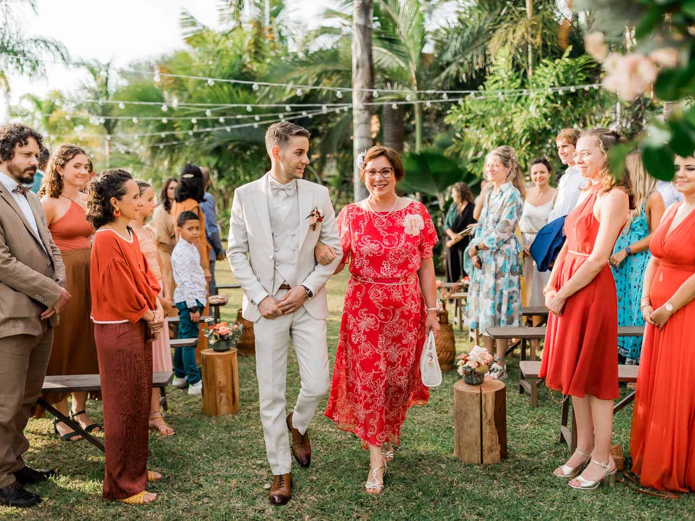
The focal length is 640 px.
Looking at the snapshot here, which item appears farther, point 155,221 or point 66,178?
point 155,221

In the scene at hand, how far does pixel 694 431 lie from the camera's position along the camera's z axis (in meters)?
3.63

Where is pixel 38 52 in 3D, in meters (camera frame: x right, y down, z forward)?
(-8.96, -6.02, 18.44)

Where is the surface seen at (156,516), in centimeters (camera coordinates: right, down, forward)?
(-111, 149, 368)

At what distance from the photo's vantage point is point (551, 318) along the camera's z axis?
4.08 m

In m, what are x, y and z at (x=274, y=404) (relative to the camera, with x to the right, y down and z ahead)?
(-0.45, 0.88, 3.91)

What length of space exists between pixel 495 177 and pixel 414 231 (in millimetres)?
2371

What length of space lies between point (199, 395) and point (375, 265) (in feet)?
9.49

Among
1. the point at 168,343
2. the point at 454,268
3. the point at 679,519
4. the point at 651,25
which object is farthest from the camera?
the point at 454,268

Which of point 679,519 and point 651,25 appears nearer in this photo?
point 651,25

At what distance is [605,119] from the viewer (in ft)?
41.6

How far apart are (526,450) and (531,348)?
1.58m

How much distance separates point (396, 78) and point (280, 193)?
1375 centimetres

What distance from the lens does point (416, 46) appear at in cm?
1619

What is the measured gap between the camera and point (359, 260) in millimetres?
4078

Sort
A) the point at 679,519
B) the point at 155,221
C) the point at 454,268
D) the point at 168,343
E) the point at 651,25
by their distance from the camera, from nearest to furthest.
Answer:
the point at 651,25, the point at 679,519, the point at 168,343, the point at 155,221, the point at 454,268

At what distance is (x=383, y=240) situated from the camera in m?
4.05

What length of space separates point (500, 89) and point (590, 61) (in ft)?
6.15

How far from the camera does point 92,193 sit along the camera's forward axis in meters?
3.78

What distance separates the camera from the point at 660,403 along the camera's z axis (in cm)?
370

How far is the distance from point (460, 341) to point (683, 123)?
23.0 feet

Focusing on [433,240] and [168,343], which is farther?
[168,343]

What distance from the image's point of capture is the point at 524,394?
580cm
